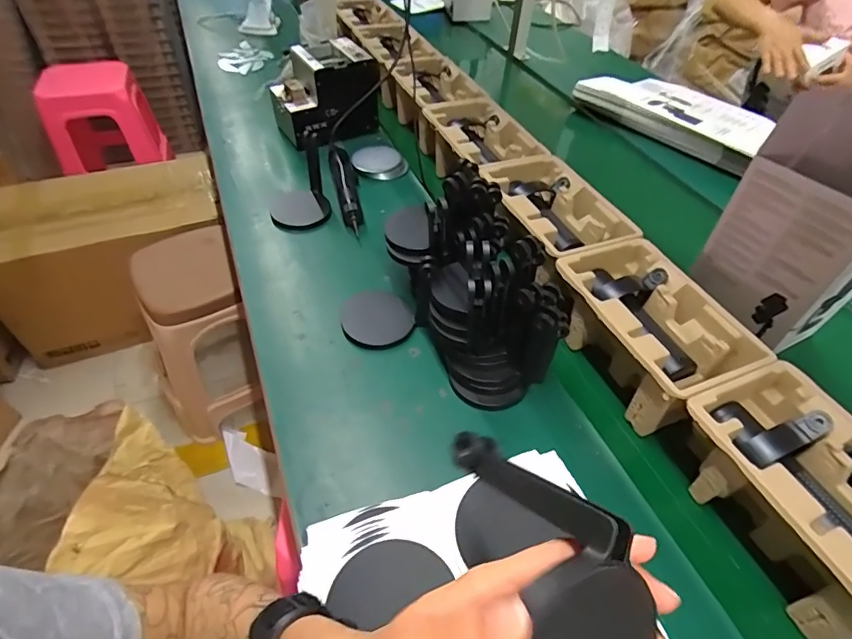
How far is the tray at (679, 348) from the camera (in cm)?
60.0
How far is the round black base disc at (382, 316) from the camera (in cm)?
66.7
